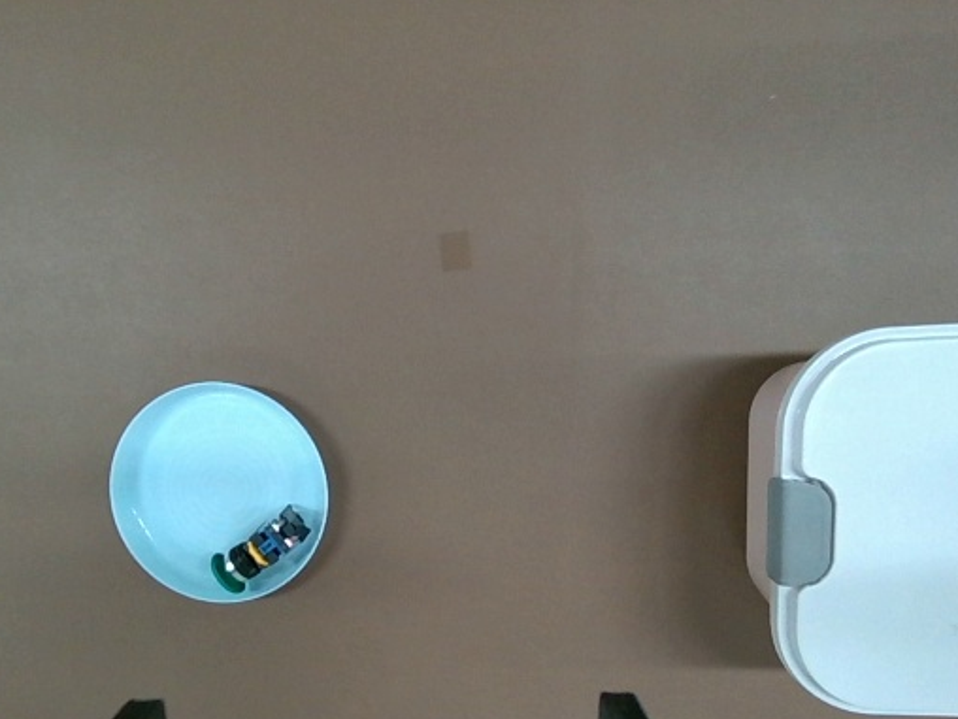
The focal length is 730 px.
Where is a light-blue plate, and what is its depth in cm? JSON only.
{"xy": [212, 459], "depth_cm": 61.3}
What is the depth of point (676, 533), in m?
0.592
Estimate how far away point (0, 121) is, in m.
0.597
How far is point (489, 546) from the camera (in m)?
0.606
